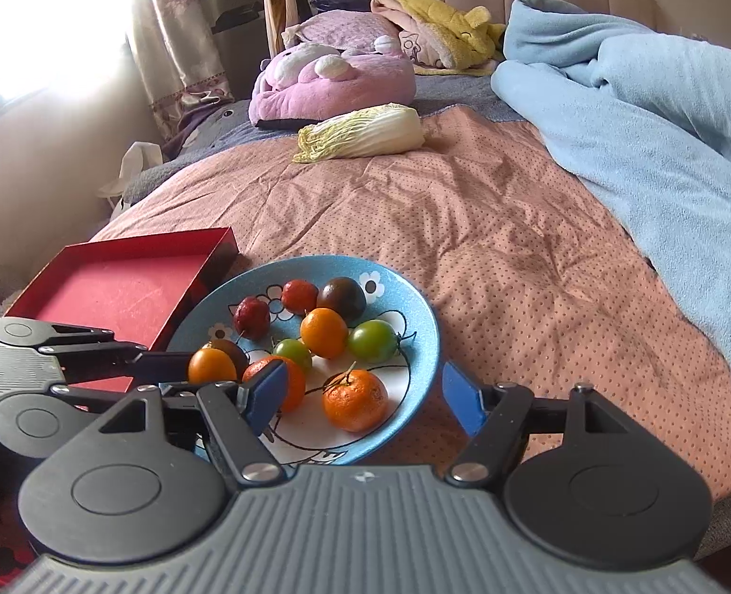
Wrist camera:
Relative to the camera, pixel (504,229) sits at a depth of 12.7 in.
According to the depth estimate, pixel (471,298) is 10.2 in from the camera.
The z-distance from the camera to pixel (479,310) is 9.9 in.
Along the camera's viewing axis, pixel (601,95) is 12.7 in out.
